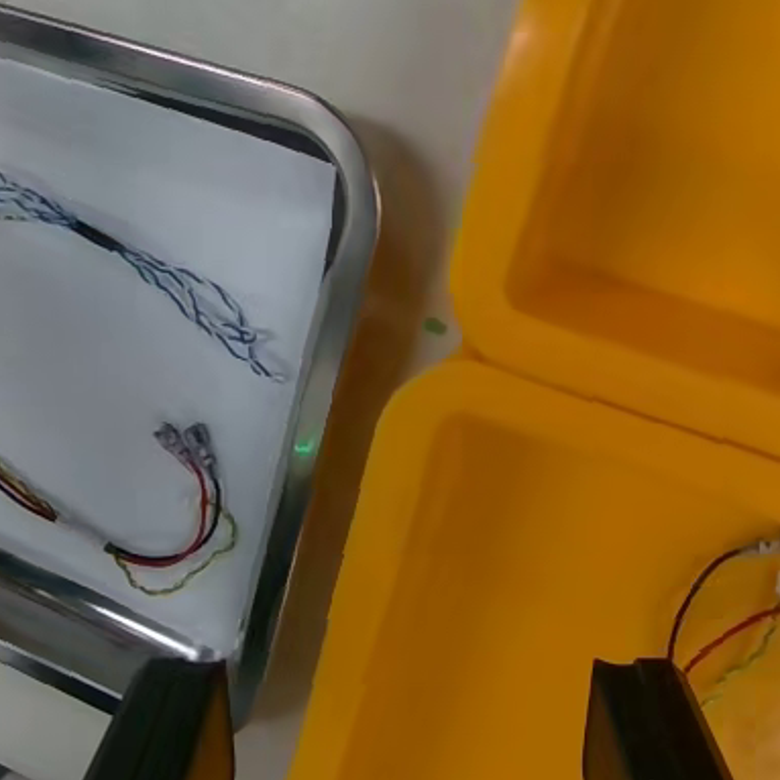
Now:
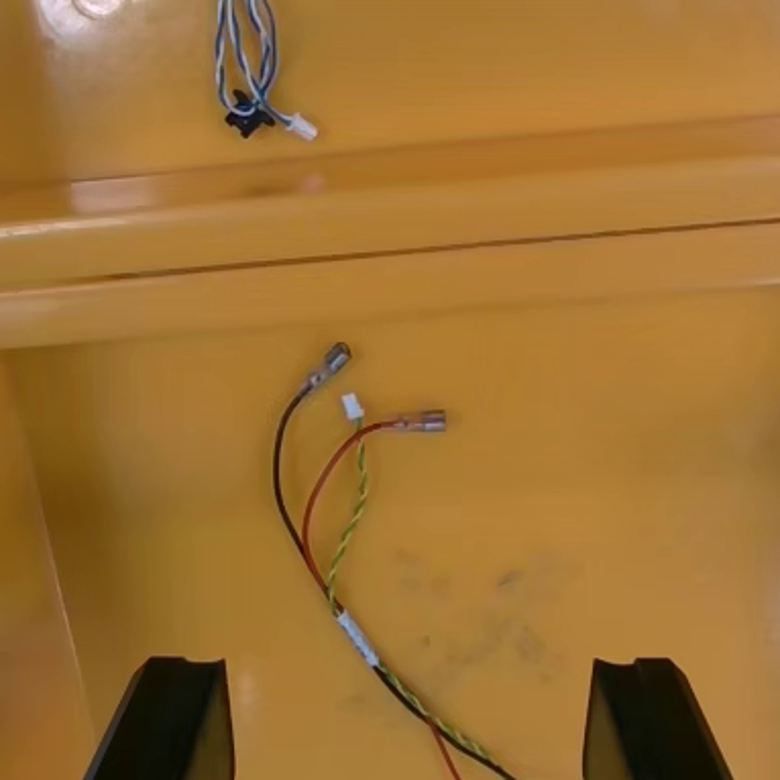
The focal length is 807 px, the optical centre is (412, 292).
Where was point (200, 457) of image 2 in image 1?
[612, 561]
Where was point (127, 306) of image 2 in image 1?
[741, 476]
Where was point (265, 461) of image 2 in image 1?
[671, 591]
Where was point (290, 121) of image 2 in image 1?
out of view
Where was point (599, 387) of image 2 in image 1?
out of view
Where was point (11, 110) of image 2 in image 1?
[602, 203]
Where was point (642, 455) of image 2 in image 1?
out of view
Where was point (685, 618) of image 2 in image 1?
out of view
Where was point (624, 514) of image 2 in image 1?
out of view
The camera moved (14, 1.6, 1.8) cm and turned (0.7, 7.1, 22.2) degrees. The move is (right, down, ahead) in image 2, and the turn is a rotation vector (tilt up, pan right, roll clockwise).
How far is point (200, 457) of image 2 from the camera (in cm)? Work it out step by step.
Match in image 1: (612, 561)
Lens distortion: small
With the camera's turn undone = (612, 561) rotated by (-0.7, -7.1, -22.2) degrees = (597, 489)
Parallax in x = 597 − 200 = 397 px
Pixels from centre = 597 − 412 = 185 px
Depth = (focal length × move right − pixels from centre × move ahead) / parallax = (807 × 14 − 185 × 1.8) / 397 = (11298 − 333) / 397 = 10965 / 397 = 27.6 cm
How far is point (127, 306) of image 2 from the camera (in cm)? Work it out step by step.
Match in image 1: (741, 476)
Lens distortion: small
With the camera's turn undone = (741, 476) rotated by (-0.7, -7.1, -22.2) degrees = (676, 364)
Parallax in x = 676 − 127 = 549 px
Pixels from centre = 676 − 412 = 264 px
Depth = (focal length × move right − pixels from centre × move ahead) / parallax = (807 × 14 − 264 × 1.8) / 549 = (11298 − 475.2) / 549 = 10822.8 / 549 = 19.7 cm
